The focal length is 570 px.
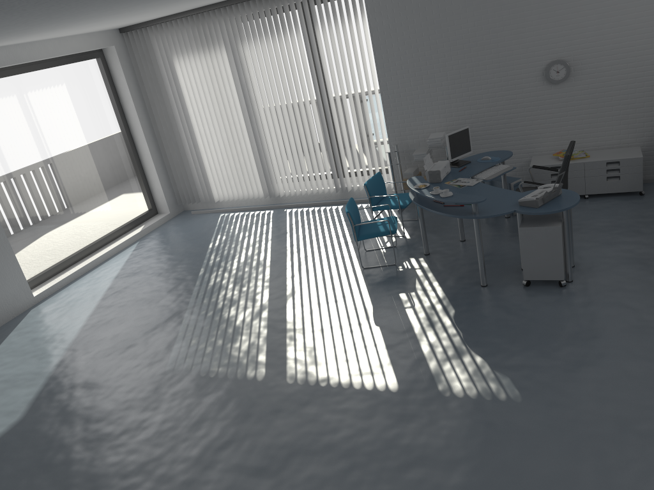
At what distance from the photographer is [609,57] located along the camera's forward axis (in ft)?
21.7

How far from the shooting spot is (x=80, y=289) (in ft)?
25.3

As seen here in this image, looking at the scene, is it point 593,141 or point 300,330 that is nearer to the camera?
point 300,330

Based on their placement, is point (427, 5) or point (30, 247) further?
point (30, 247)

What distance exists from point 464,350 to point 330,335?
4.14ft

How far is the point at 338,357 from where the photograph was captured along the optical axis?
16.0 ft

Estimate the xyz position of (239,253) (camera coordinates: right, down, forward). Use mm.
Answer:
(-1198, 118, 7727)

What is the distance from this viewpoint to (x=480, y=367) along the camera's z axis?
14.3 ft

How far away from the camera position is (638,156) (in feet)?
21.4

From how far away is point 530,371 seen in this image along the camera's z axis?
4.19m

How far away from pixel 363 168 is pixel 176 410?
16.2ft

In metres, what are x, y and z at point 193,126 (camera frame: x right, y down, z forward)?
(-2.20, -1.95, 9.31)

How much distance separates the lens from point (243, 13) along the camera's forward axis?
324 inches

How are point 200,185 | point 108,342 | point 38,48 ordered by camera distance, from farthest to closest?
point 200,185 → point 38,48 → point 108,342

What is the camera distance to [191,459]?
408 centimetres

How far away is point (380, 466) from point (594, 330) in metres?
2.10

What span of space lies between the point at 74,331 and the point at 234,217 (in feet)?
11.2

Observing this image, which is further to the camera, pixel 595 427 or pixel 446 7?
pixel 446 7

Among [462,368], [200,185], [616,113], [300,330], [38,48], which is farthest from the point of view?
[200,185]

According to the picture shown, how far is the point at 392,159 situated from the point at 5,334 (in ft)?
18.1

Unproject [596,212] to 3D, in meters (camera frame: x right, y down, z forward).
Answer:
(3.10, -0.38, 6.53)

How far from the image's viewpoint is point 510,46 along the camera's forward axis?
274 inches

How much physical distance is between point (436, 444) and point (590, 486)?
3.05 ft
